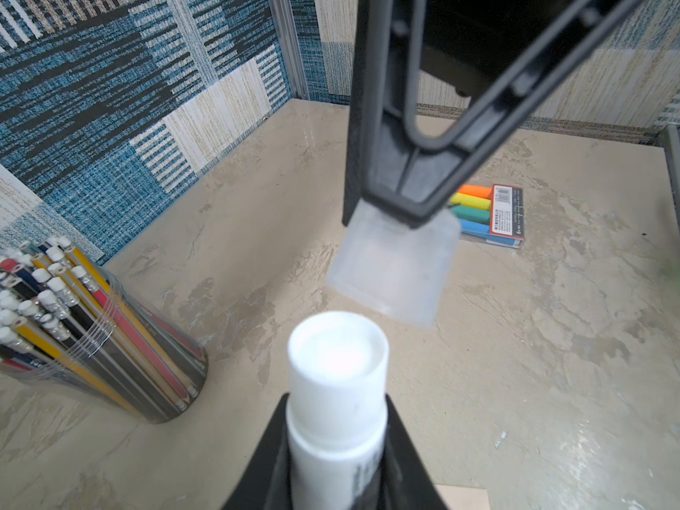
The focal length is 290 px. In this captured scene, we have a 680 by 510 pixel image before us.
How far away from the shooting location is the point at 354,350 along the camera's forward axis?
0.064 meters

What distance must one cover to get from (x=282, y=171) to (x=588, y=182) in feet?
1.580

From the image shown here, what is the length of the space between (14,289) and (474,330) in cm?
37.3

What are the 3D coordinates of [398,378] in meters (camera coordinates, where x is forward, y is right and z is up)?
(0.293, 0.059, -0.116)

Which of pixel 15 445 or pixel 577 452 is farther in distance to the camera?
pixel 15 445

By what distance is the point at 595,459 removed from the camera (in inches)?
9.42

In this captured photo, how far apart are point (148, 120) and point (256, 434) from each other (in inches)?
19.32

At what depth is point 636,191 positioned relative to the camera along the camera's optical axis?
390 mm

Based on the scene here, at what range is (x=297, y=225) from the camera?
440 mm

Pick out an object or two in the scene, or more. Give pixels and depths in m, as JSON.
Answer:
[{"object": "white glue stick", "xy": [338, 375], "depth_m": 0.059}]

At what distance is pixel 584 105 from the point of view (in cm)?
49.4

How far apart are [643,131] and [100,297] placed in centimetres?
77.0

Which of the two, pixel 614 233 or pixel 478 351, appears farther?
pixel 614 233

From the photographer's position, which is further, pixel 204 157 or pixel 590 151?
pixel 204 157

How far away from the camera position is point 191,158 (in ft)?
1.840

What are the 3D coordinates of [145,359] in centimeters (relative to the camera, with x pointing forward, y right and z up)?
(24.7, -16.8, -8.4)

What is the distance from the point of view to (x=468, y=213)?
38.7 cm

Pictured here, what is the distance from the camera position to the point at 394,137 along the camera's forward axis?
0.188ft
